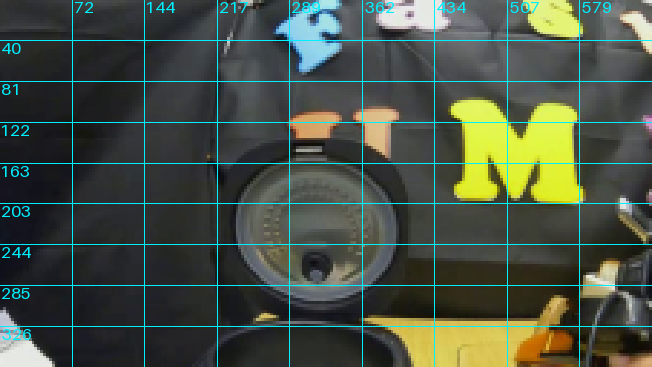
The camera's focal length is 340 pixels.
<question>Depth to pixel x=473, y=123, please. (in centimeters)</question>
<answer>75 cm.</answer>
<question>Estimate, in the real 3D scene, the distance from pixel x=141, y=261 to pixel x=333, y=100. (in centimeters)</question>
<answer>72 cm.</answer>
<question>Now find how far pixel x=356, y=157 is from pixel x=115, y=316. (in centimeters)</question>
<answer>79 cm.</answer>
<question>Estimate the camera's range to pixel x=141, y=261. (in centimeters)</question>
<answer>77 cm.</answer>
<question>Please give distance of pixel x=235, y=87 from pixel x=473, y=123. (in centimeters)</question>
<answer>71 cm.</answer>
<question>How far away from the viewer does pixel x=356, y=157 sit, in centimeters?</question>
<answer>34 cm.</answer>
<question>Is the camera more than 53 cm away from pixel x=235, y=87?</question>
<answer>Yep.</answer>
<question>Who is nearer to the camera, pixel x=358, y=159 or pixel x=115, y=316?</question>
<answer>Pixel x=358, y=159.</answer>
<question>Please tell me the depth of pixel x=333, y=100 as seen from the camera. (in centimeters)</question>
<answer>91 cm.</answer>
